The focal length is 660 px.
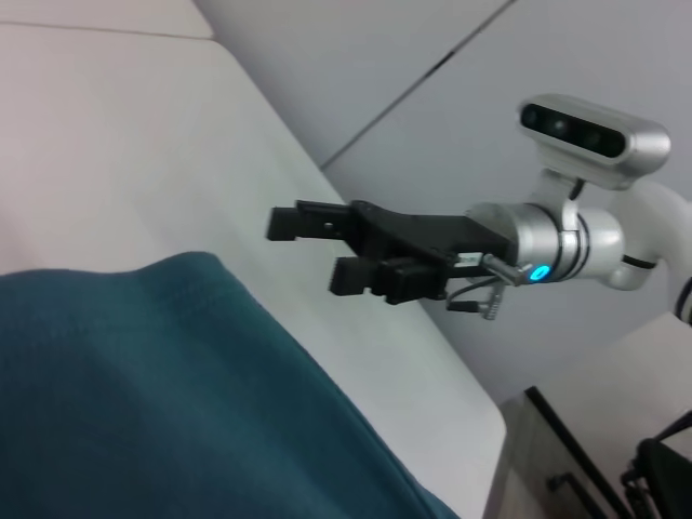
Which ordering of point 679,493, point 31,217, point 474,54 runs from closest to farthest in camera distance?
point 31,217 → point 474,54 → point 679,493

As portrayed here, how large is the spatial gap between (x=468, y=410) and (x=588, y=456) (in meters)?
2.33

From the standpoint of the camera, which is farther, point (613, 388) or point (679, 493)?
point (613, 388)

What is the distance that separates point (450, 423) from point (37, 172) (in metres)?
0.46

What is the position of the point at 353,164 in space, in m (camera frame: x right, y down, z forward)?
(0.018, -0.125, 0.828)

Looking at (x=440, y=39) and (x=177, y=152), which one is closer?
(x=177, y=152)

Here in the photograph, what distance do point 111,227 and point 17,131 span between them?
91 millimetres

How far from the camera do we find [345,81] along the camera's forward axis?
80.3 cm

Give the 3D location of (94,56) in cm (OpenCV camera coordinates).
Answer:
(-21.6, -18.4, 59.0)

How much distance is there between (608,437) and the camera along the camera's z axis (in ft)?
8.96

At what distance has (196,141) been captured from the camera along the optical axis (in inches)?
24.98

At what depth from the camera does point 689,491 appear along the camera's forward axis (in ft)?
7.32

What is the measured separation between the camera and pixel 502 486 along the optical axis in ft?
7.34

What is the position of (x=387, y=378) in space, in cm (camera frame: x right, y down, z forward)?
(4.8, 11.2, 64.2)

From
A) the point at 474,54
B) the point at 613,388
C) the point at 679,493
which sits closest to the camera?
the point at 474,54

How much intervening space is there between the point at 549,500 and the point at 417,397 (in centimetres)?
203.2

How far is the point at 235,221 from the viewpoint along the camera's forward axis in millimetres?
602

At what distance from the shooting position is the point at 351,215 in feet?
1.32

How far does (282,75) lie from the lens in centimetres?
83.1

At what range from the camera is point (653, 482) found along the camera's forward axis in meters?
2.14

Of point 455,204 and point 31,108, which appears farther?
point 455,204

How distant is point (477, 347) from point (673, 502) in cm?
170.9

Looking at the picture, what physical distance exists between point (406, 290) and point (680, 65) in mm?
494
